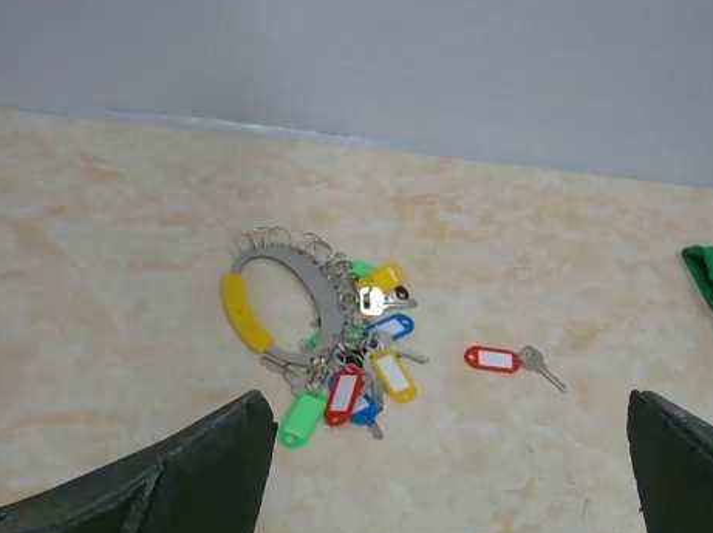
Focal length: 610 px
### Which of left or right would make the claim 'the yellow-tagged key at (388, 368) isn't on the gripper's ___' the truth, judging by the camera view?
right

### From the camera's view, to sweep the yellow-tagged key at (388, 368) away from the gripper, do you sweep to the right?
no

